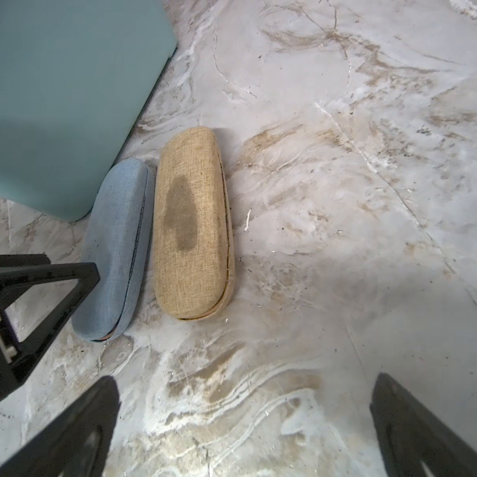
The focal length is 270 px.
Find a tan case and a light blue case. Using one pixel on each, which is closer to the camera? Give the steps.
Tan case: pixel (193, 255), depth ≈ 19.3 cm
Light blue case: pixel (117, 241), depth ≈ 22.3 cm
Comparison: 19.3 < 22.3
Closer: tan case
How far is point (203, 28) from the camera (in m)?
0.349
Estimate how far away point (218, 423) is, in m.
0.178
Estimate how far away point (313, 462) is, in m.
0.153
